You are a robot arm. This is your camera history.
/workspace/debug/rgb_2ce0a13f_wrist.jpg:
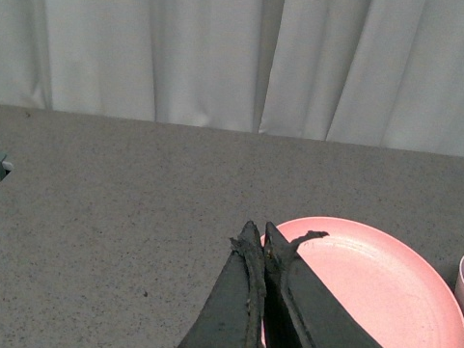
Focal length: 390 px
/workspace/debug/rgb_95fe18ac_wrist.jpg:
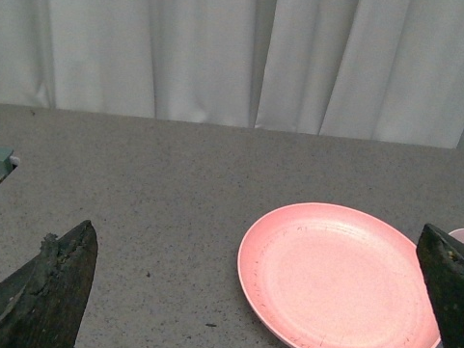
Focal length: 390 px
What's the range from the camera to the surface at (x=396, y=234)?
48.7cm
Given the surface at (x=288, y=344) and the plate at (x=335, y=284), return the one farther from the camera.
The plate at (x=335, y=284)
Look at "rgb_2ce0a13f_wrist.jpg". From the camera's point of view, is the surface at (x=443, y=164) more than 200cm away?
No
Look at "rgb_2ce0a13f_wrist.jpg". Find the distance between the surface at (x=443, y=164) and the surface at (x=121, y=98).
59.7cm
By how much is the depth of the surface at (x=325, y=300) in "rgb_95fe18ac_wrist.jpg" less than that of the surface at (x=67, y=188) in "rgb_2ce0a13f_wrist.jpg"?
12.5cm
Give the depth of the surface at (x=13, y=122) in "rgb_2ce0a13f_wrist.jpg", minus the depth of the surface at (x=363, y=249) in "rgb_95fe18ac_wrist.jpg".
19.7cm
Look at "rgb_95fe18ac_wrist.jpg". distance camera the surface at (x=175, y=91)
73.5cm
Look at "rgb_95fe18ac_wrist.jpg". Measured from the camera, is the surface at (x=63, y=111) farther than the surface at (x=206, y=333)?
Yes
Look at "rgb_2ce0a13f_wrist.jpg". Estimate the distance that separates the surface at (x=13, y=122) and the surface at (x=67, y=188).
24.7cm
